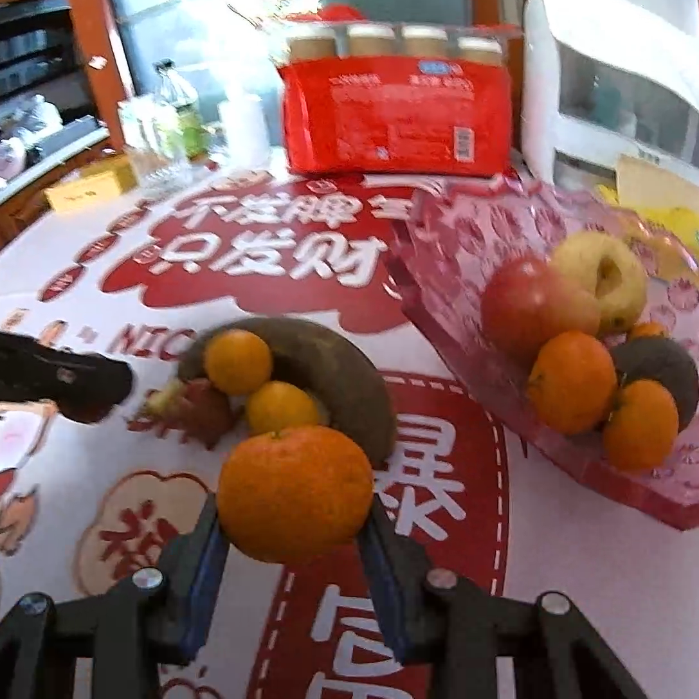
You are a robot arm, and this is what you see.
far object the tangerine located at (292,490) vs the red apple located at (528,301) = red apple
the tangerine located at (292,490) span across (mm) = 44
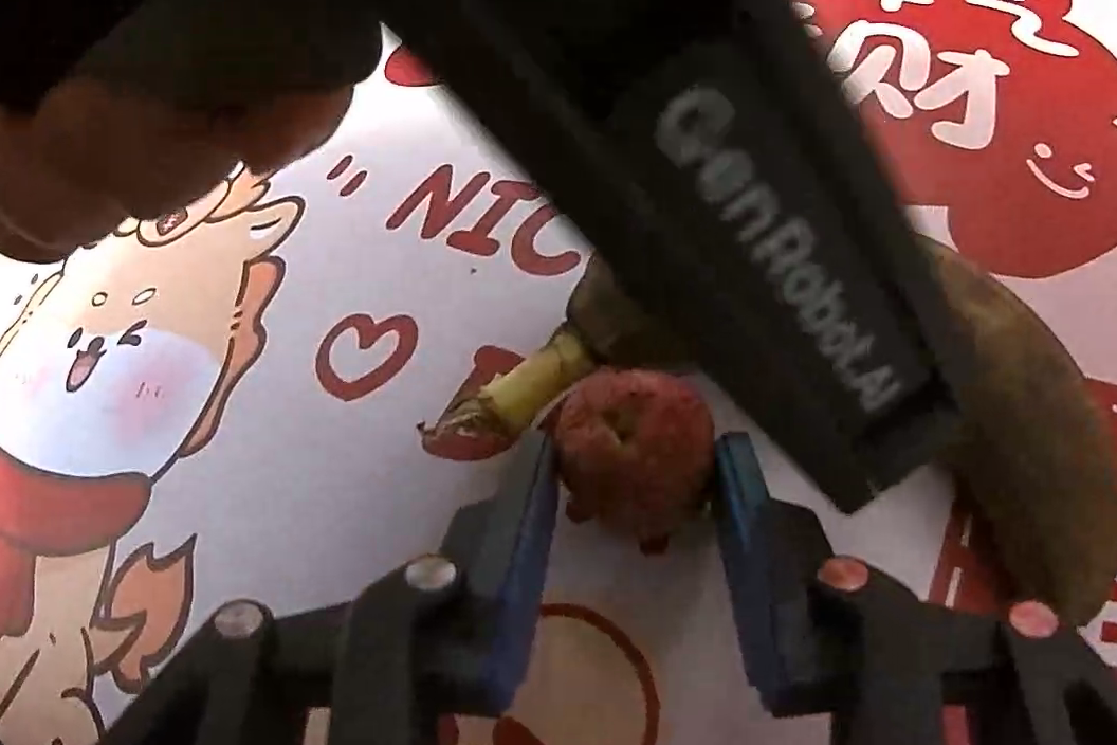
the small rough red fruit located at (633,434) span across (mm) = 29
